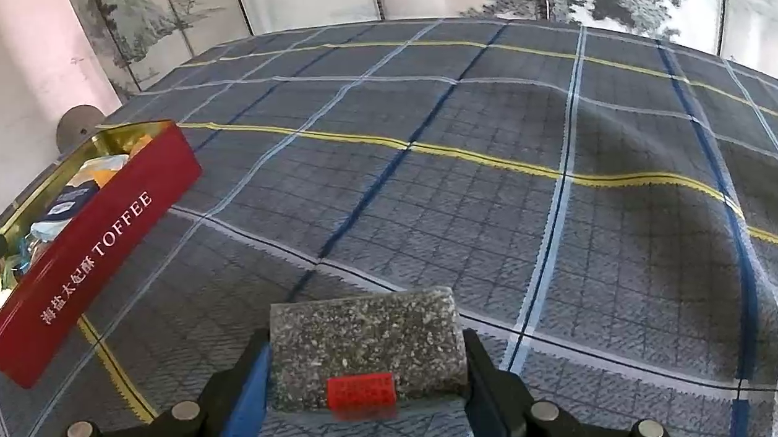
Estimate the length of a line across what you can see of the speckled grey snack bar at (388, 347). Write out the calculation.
True size ≈ 5.3 cm
Opposite edges: (272, 359), (464, 340)
Size in pixels = √((464 − 272)² + (359 − 340)²) = 193 px
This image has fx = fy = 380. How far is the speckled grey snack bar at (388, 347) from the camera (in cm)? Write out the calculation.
Distance = focal length × true size / size in pixels = 380 × 5.3 / 193 = 10.4 cm
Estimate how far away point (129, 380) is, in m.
0.16
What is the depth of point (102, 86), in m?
2.42
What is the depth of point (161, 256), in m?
0.22
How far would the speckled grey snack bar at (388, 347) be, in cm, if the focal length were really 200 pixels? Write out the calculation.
Distance = focal length × true size / size in pixels = 200 × 5.3 / 193 = 5.5 cm
